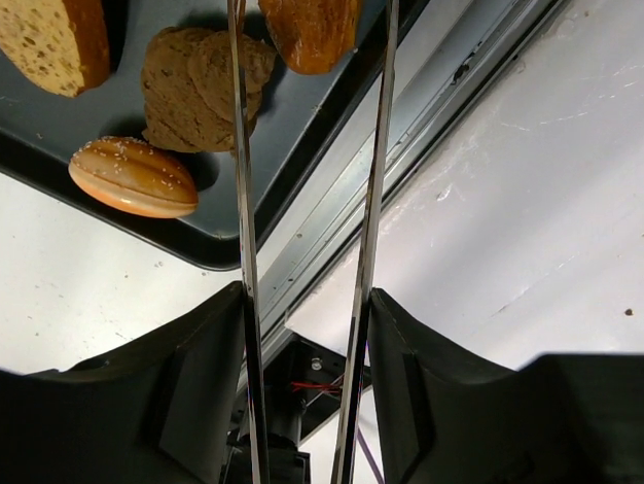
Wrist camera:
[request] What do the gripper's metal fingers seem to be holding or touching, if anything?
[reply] It isn't clear whether they're touching anything, though they reach over the food at the top of the picture.
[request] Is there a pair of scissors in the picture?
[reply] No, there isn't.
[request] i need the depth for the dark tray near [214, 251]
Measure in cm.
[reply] 32.7 cm
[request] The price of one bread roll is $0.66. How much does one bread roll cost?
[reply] One bread roll costs $0.66.
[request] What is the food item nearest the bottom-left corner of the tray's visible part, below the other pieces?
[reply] A bun with sesame seeds
